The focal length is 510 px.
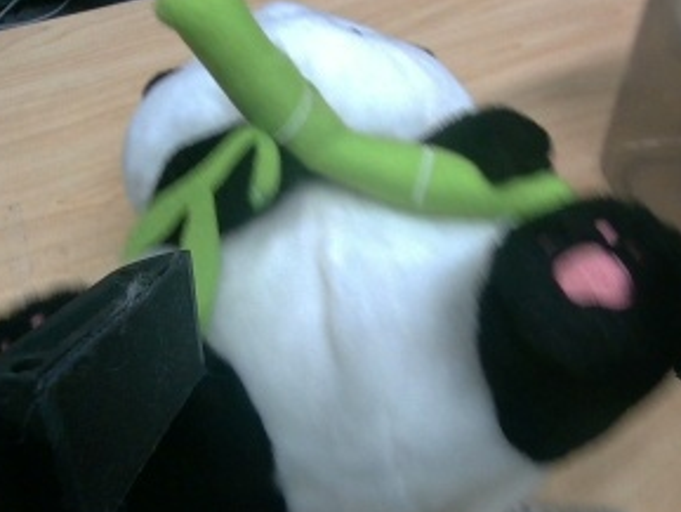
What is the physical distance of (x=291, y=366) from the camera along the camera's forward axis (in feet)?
0.399

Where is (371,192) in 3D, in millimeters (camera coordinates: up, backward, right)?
(17, -136, 8)

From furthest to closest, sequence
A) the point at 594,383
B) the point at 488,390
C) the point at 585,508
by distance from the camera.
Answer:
the point at 585,508
the point at 488,390
the point at 594,383

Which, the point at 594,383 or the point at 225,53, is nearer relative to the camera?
the point at 594,383

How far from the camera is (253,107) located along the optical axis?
0.129 meters

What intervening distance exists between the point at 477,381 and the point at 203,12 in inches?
4.16

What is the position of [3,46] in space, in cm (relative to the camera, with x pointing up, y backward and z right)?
(15.0, -38.9, -23.9)

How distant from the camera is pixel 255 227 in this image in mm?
137

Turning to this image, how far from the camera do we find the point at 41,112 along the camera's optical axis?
0.339 metres

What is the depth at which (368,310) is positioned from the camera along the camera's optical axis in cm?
12.4

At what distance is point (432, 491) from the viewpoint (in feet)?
0.398

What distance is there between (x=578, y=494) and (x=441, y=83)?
0.524 ft

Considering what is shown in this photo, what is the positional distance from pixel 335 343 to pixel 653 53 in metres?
0.194

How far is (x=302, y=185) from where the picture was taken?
14.1 centimetres

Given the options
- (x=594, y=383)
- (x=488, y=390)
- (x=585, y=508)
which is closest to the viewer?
(x=594, y=383)

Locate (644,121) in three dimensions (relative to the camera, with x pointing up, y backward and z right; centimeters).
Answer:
(6.2, -22.3, 14.1)

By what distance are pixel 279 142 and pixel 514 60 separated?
0.892 feet

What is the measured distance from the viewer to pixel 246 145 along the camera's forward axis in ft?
0.427

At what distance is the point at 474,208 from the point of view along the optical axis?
0.132m

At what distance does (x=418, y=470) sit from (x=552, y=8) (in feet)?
1.260

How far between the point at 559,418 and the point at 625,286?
0.033m

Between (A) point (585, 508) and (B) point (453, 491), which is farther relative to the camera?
(A) point (585, 508)

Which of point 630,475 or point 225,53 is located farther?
point 630,475
